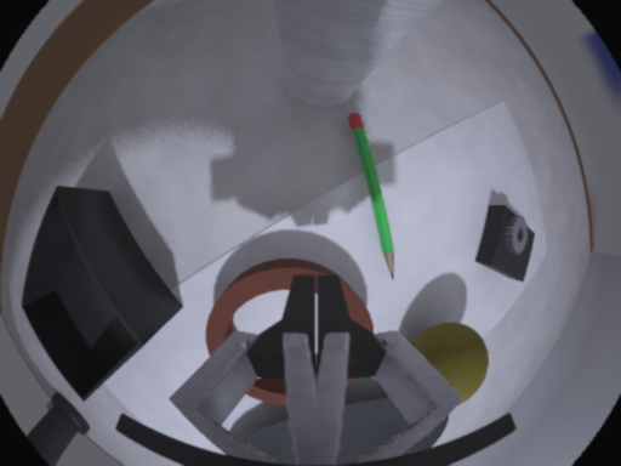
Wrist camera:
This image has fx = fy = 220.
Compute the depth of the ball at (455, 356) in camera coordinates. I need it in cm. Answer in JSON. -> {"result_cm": 9.4}
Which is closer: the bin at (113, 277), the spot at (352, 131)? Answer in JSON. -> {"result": "bin at (113, 277)"}
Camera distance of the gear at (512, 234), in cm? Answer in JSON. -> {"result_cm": 11.9}
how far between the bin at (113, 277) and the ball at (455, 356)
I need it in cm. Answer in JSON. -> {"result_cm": 19.7}
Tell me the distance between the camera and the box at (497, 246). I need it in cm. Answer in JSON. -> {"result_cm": 12.7}
